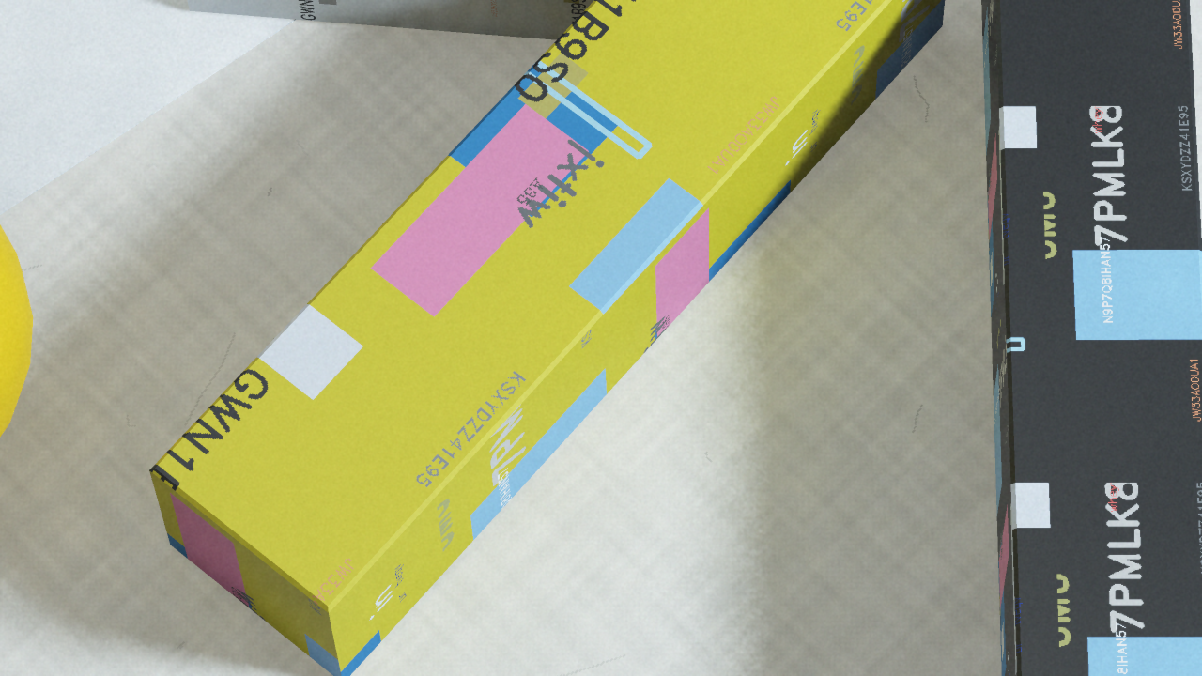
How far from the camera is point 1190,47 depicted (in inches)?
35.84

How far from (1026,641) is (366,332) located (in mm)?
139

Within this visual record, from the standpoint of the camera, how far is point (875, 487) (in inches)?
36.22

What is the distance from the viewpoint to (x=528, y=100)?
912 mm

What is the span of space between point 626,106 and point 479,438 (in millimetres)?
75

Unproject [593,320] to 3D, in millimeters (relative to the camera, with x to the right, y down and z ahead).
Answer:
(-2, -3, 893)

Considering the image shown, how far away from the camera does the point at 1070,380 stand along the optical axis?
88.1cm

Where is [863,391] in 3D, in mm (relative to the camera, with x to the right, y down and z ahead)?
(52, 10, 928)

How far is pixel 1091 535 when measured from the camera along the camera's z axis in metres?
0.869

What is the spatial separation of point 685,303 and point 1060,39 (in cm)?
9.1

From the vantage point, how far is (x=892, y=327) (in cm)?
93.4

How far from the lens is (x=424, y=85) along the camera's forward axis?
95.8 cm

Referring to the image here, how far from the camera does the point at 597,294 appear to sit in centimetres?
89.5

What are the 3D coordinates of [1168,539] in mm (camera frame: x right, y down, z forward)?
(105, 37, 868)

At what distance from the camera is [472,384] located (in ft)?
2.913

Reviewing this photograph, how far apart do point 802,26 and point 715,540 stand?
0.102m

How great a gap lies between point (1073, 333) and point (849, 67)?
77mm

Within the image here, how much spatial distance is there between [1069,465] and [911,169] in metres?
0.097
